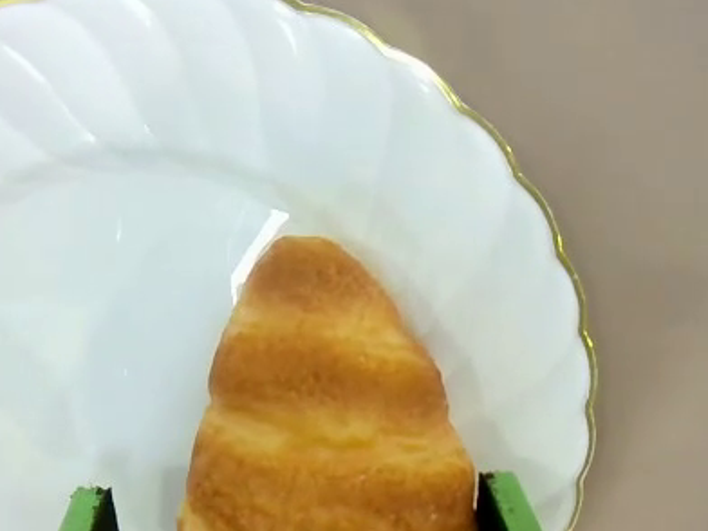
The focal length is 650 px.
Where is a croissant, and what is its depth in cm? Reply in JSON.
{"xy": [324, 486], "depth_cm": 11.3}
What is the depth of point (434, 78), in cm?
12.9
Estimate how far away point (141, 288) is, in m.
0.15
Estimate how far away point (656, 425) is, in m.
0.16
